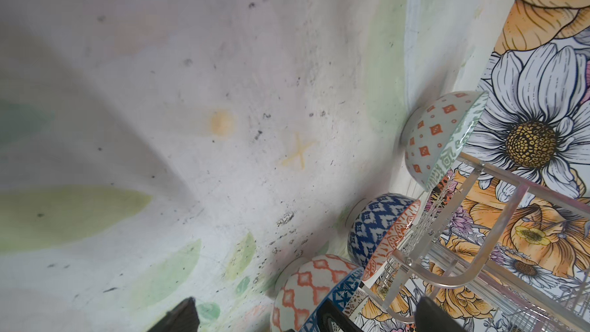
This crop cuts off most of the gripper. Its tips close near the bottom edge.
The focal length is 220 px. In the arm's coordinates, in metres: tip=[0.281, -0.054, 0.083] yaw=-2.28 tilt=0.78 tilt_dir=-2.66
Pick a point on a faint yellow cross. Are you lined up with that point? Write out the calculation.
Faint yellow cross: pixel (301, 147)
Spot straight below the gripper: (220, 209)
Offset right in the image ≈ 0.065 m
Offset up in the image ≈ 0.013 m
Image right, in the arm's axes = (cos(yaw), sin(yaw)) = (cos(-2.28), sin(-2.28)) = (-0.651, -0.759)
Image up, in the arm's axes = (-sin(yaw), cos(yaw)) = (0.759, -0.651)
Move = offset right × image right + offset up × image up = 0.065 × (-0.651, -0.759) + 0.013 × (0.759, -0.651) = (-0.032, -0.058) m
Goal = tip + move = (0.281, -0.054) + (-0.032, -0.058) = (0.249, -0.112) m
Distance to move = √((-0.032)² + (-0.058)²) = 0.066 m
Lined up (within 0.02 m)? 0.066 ≥ 0.02, so no
